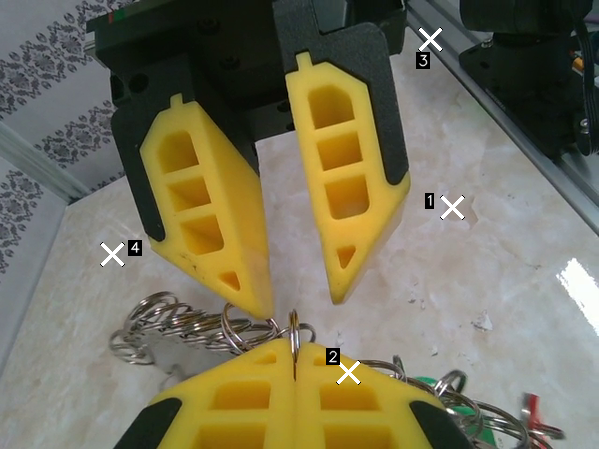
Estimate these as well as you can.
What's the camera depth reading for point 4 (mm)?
Its depth is about 558 mm.
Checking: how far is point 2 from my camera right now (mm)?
It's about 75 mm away.
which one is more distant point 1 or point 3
Point 3, it's more distant.
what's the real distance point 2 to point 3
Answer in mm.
Roughly 555 mm.
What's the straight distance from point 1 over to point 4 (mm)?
It comes to 479 mm.
